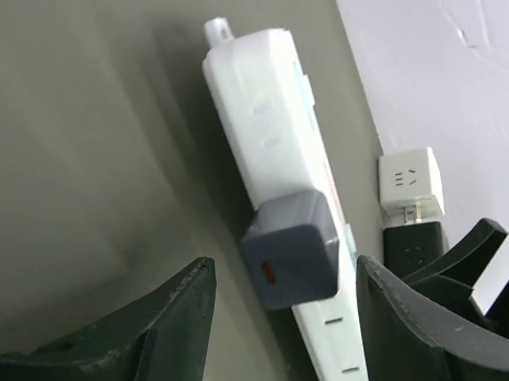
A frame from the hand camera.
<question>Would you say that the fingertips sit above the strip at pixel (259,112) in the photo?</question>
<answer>no</answer>
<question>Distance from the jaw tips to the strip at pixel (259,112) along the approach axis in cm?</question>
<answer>4.6</answer>
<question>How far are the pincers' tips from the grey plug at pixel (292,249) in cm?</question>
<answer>1.3</answer>
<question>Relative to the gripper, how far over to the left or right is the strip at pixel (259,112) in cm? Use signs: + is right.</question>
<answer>-0.9</answer>
